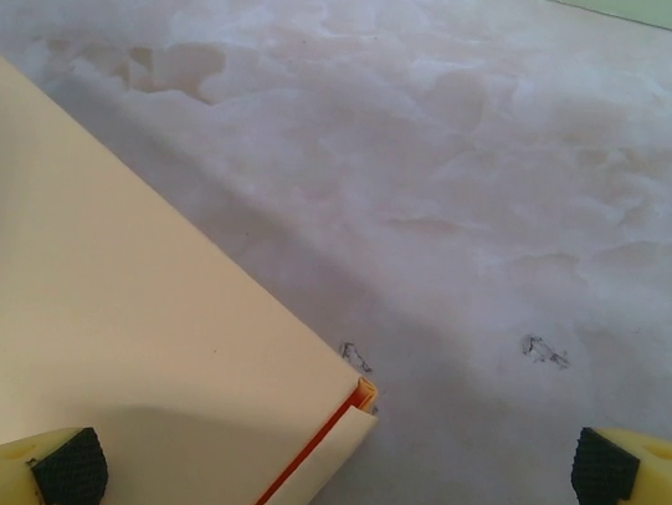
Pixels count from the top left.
### Which is nearer to us in this shot, point column 616, row 336 or point column 62, row 90?
point column 616, row 336

### Which is nearer to us in this shot, point column 572, row 391 or point column 328, row 236?
point column 572, row 391

### Which is nearer to us in this shot, point column 620, row 310 or point column 622, row 115?
point column 620, row 310

### Straight-line distance, point column 622, row 115 to point column 616, row 336?
3 inches

### How far away from the viewer does point column 20, row 289 sit?
4 inches

